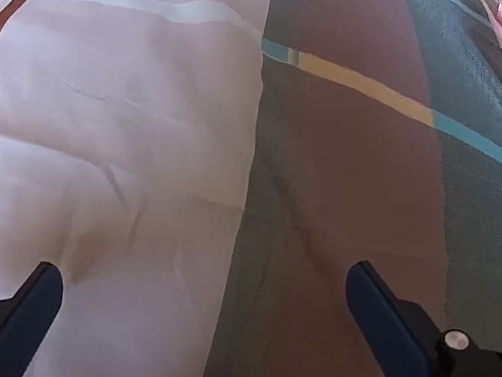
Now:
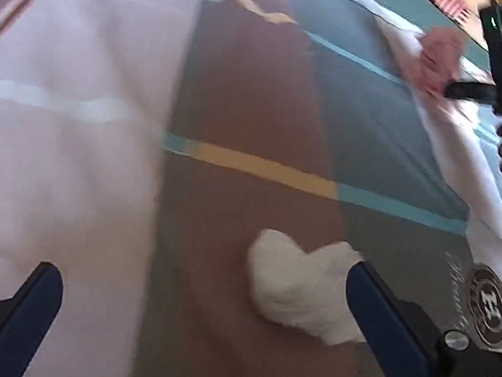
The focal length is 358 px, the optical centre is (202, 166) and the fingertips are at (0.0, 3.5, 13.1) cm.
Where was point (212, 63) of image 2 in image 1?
out of view
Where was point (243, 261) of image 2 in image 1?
[346, 176]
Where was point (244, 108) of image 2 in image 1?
[341, 23]
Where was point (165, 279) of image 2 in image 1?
[266, 187]
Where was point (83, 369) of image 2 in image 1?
[173, 286]
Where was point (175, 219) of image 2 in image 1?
[274, 123]
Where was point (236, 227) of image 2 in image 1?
[339, 140]
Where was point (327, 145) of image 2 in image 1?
[423, 71]
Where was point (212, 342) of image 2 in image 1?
[315, 262]
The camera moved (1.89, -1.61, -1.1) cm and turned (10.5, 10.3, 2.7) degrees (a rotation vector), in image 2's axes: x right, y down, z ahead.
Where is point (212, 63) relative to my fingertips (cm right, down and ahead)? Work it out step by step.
Same point in image 1: out of view, so can't triangulate
Estimated depth ≈ 27.0 cm
Right of the camera ≈ 0.8 cm
Down from the camera ≈ -8.0 cm
From the fingertips = (right, down, depth) − fingertips = (0.8, -8.0, 27.0) − (0.0, 3.5, 13.1) = (0.8, -11.5, 13.9) cm
Between the fingers? no
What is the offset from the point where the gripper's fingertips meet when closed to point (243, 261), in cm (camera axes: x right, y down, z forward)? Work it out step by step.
Same point in image 1: (346, 176)
Lens distortion: too large to triangulate
Estimated depth ≈ 18.0 cm
Right of the camera = (x − centre x) × depth ÷ focal length = (243 − 202) × 18.0 ÷ 358 = 2.1 cm
Down from the camera = (y − centre y) × depth ÷ focal length = (261 − 166) × 18.0 ÷ 358 = 4.8 cm
From the fingertips = (right, down, depth) − fingertips = (2.1, 4.8, 18.0) − (0.0, 3.5, 13.1) = (2.1, 1.3, 4.9) cm
Between the fingers? no
